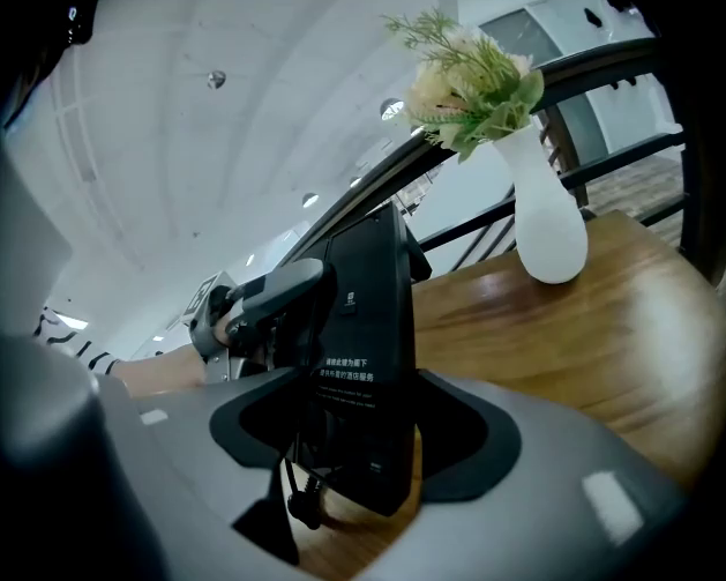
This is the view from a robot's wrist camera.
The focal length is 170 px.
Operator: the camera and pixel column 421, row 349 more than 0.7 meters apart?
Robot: No
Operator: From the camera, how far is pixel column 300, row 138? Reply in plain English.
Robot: Around 3.44 meters.
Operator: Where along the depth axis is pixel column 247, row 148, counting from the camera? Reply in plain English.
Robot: The depth is 2.88 meters.
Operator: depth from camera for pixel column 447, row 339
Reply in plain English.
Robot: Depth: 0.31 meters.
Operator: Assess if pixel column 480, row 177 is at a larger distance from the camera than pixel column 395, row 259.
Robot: Yes
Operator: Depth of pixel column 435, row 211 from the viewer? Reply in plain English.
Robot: That's 1.79 meters.
